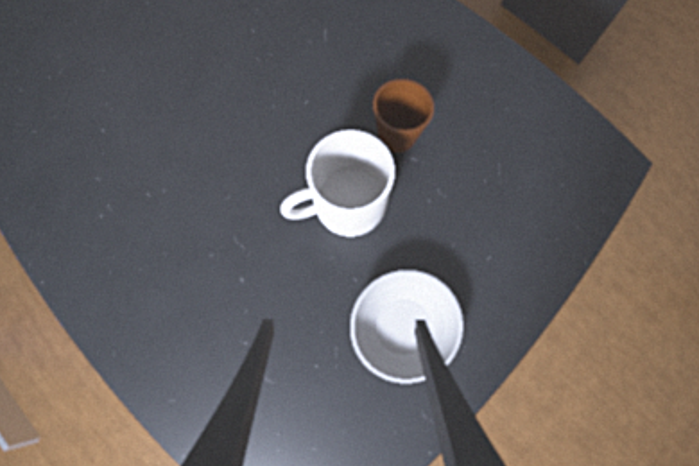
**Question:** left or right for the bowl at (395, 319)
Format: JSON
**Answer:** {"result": "right"}

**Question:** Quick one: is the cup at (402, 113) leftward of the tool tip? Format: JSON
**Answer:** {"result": false}

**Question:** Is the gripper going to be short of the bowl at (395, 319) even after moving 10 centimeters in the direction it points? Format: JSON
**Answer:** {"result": true}

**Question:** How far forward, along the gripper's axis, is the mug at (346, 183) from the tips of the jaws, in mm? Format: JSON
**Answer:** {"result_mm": 381}

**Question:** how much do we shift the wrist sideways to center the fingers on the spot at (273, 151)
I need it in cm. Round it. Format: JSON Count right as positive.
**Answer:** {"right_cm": -9}

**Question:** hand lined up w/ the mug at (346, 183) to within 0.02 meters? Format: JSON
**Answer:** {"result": false}

